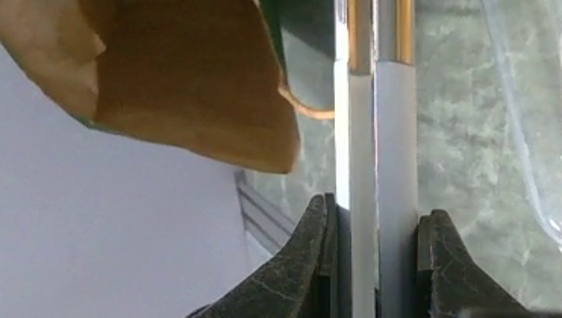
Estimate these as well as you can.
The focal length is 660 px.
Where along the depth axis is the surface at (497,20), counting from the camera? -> 28.4 cm.
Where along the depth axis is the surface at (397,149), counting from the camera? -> 12.2 cm.
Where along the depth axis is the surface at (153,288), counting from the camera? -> 78.8 cm.
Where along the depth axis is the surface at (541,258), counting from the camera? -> 30.1 cm.
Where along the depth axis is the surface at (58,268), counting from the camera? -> 74.1 cm.
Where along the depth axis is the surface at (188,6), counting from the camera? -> 47.0 cm.
